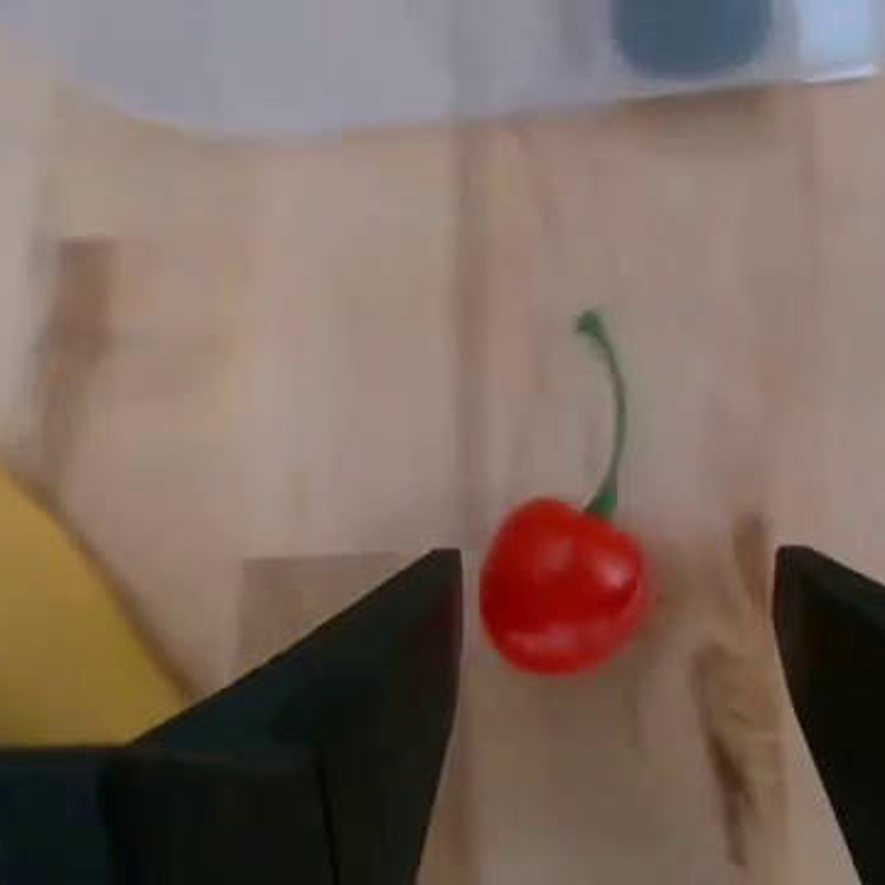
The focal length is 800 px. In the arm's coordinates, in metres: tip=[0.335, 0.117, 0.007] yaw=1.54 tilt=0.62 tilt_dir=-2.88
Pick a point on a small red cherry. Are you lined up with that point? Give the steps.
Small red cherry: at (564, 586)
Where the gripper would land, going straight down: (630, 583)
Offset right in the image: about -0.009 m
Offset up in the image: about 0.000 m
Image right, in the arm's axes = (cos(yaw), sin(yaw)) = (cos(1.54), sin(1.54)) = (0.031, 1.000)
Image up, in the arm's axes = (-sin(yaw), cos(yaw)) = (-1.000, 0.031)
Move = offset right * image right + offset up * image up = -0.009 * (0.031, 1.000) + 0.000 * (-1.000, 0.031) = (0.000, -0.009) m
Target = tip + move = (0.335, 0.117) + (0.000, -0.009) = (0.335, 0.108) m
Distance to move = sqrt(0.000^2 + (-0.009)^2) = 0.009 m
Lined up (within 0.02 m)? 0.009 < 0.02, so yes
